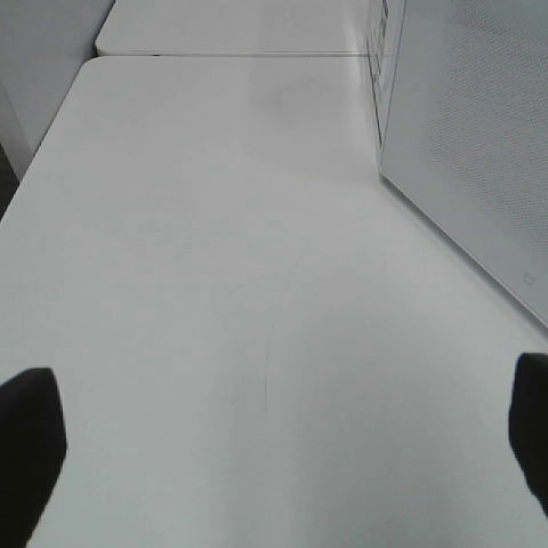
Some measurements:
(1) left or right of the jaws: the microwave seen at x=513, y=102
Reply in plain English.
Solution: With the gripper as reference, the microwave seen at x=513, y=102 sits to the right.
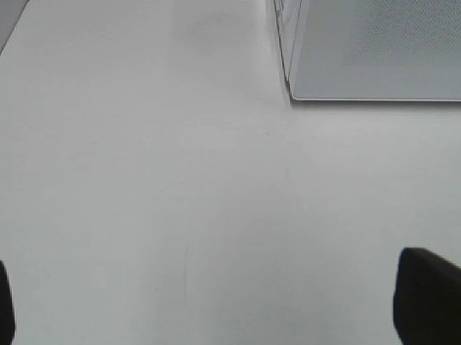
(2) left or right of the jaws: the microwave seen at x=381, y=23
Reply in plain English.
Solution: With the gripper as reference, the microwave seen at x=381, y=23 sits to the right.
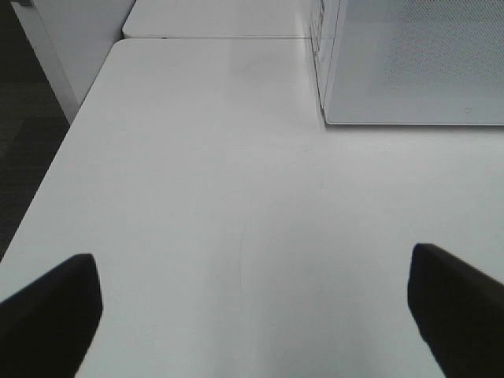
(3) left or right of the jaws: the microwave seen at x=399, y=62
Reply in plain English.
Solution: With the gripper as reference, the microwave seen at x=399, y=62 sits to the right.
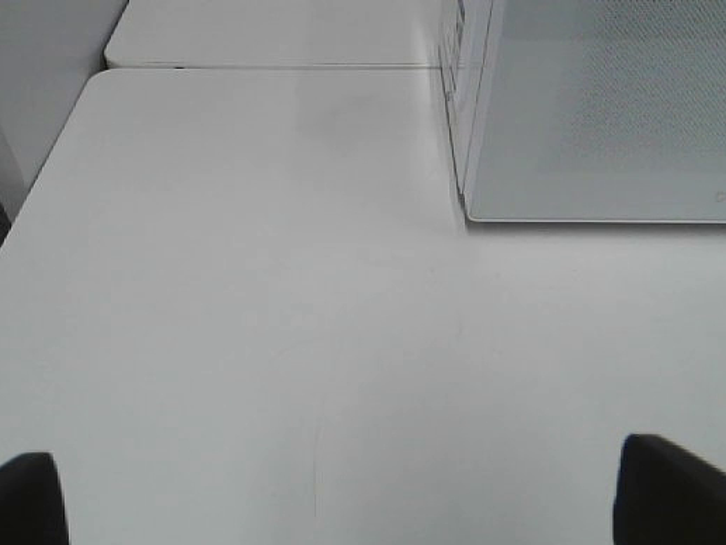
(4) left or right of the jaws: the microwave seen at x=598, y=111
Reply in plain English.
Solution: With the gripper as reference, the microwave seen at x=598, y=111 sits to the right.
